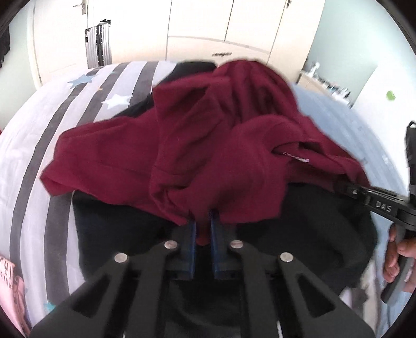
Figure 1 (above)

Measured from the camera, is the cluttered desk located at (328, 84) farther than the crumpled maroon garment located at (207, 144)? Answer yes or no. yes
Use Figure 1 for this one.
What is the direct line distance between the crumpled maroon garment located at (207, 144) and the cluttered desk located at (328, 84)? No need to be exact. 1419mm
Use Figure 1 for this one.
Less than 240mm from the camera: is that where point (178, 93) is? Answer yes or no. yes
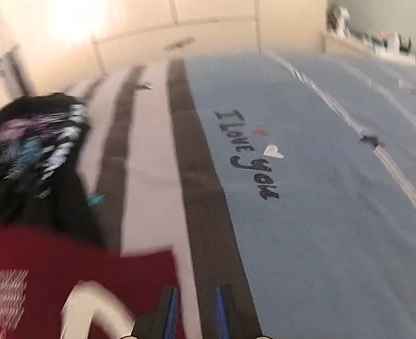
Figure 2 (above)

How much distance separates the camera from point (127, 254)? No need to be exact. 204mm
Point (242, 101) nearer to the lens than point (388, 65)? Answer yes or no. yes
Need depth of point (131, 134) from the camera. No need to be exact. 365mm
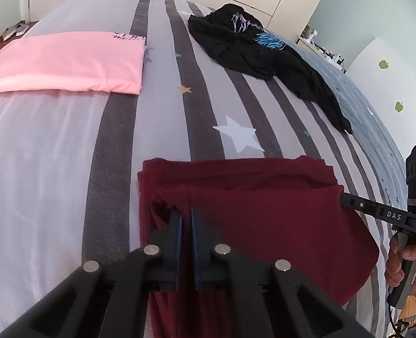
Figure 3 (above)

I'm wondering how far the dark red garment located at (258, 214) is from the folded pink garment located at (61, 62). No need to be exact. 293mm
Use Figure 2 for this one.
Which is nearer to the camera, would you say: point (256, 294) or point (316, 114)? point (256, 294)
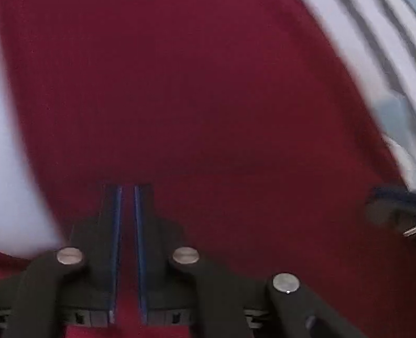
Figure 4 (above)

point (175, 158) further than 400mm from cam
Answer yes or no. no
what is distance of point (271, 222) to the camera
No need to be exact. 178mm
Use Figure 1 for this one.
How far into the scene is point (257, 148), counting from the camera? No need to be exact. 116mm
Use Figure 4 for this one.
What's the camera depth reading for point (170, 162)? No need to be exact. 165mm
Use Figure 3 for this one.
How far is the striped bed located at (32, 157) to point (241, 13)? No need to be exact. 699mm
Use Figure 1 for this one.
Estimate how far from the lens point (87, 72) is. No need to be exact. 345mm
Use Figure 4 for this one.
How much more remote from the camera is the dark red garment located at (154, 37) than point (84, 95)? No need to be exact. 27mm
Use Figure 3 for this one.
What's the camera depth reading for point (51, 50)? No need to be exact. 179mm
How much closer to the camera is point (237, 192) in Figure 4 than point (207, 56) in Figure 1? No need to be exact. 754mm
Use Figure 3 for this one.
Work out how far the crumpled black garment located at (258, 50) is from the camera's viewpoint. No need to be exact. 420mm
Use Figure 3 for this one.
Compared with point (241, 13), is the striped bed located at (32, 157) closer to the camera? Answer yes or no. yes
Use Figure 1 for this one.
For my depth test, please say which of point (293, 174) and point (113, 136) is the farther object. point (293, 174)
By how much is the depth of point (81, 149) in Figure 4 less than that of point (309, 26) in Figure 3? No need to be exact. 1133mm
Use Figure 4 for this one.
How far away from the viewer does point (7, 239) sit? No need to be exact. 128mm
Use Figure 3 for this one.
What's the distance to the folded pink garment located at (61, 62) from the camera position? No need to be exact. 175mm
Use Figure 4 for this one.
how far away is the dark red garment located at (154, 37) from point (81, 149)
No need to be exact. 85mm
